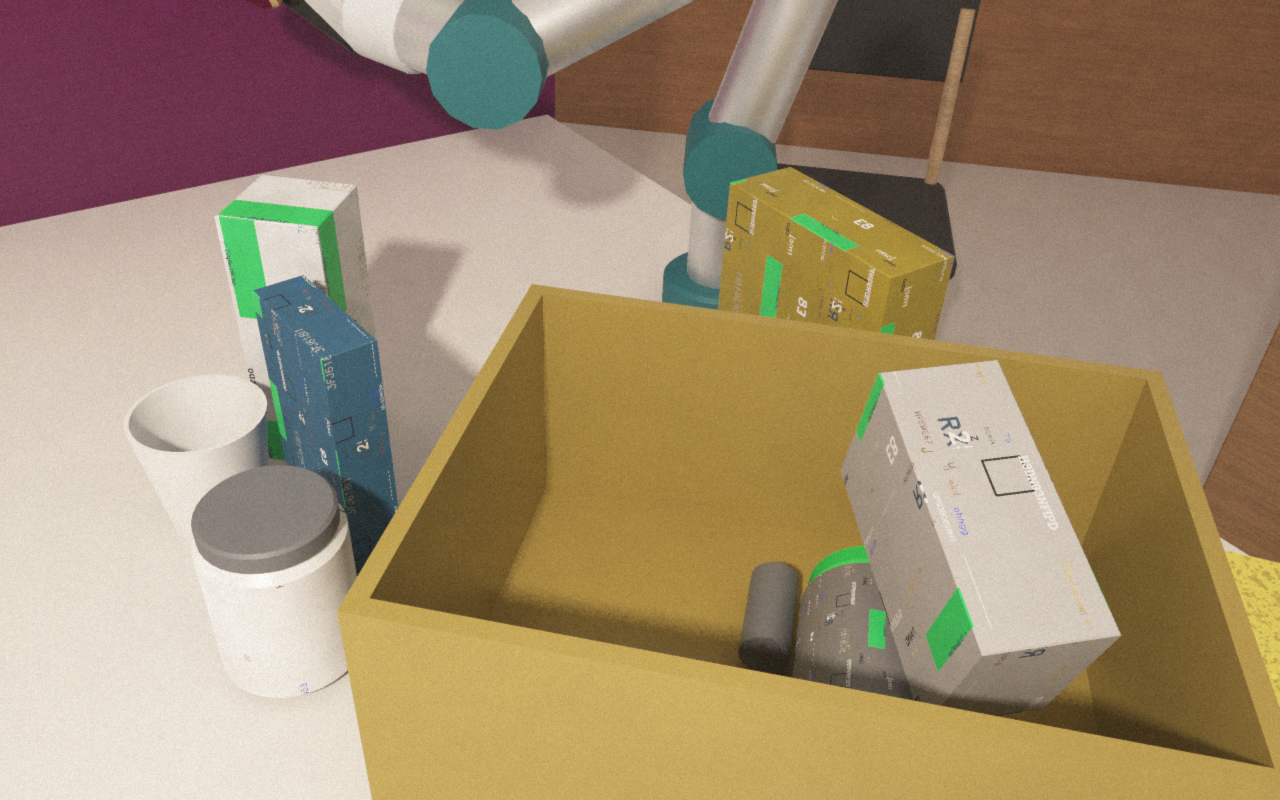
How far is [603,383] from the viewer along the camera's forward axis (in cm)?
72.3

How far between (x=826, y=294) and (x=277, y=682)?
0.431m

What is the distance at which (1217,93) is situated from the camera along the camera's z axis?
10.688 feet

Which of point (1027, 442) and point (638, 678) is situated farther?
point (1027, 442)

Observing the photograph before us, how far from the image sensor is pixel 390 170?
1250 mm

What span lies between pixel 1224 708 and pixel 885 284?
314mm

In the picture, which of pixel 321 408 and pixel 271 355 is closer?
pixel 321 408

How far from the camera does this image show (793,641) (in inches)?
26.64

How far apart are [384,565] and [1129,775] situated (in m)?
0.328

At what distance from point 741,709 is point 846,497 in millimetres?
316

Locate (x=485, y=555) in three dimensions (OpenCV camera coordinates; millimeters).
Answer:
(-95, 96, 650)

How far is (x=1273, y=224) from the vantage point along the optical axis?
3.224 metres

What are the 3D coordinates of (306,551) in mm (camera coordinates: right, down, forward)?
(-182, 83, 576)

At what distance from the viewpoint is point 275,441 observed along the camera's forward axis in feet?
2.619

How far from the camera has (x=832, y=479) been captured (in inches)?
28.75

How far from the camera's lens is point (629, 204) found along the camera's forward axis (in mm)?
1200

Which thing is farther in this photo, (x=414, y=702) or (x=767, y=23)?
(x=767, y=23)
